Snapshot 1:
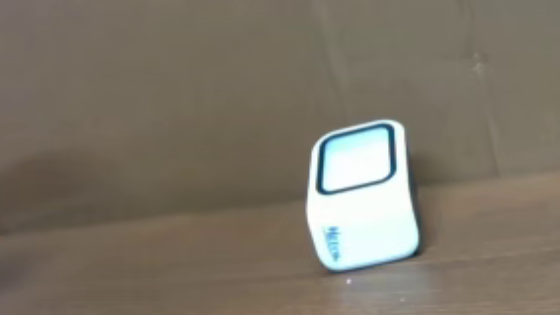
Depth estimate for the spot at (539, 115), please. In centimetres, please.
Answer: 58.3 centimeters
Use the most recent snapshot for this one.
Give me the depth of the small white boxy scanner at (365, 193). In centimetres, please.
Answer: 53.0 centimeters
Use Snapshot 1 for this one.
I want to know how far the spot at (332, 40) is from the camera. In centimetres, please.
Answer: 65.9 centimeters
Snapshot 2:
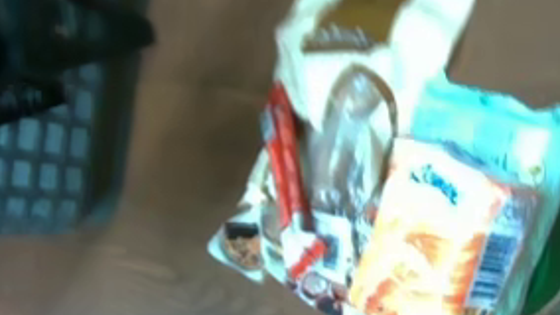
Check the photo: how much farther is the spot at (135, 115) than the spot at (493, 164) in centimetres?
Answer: 43.2 centimeters
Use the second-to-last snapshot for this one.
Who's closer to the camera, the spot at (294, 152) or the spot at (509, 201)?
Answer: the spot at (509, 201)
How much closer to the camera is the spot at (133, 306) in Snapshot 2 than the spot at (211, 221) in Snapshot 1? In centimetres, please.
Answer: 15.3 centimeters
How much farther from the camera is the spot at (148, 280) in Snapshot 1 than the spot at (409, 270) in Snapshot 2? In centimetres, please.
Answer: 44.2 centimeters
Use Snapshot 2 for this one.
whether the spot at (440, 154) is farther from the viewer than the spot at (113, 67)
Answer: no
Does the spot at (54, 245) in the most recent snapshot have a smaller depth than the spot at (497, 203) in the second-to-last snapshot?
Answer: no
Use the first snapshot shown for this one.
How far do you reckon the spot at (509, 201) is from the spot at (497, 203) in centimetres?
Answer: 1.1 centimeters
